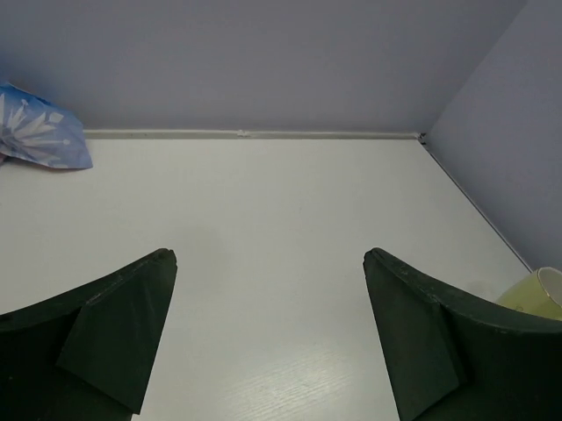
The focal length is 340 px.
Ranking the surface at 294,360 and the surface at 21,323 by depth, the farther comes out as the surface at 294,360.
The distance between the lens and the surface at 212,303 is 44.8 centimetres.
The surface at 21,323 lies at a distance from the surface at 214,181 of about 52.9 centimetres.
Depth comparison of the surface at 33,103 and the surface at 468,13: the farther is the surface at 468,13.
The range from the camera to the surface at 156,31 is 51.9 centimetres.
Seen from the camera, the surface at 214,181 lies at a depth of 58.8 centimetres.
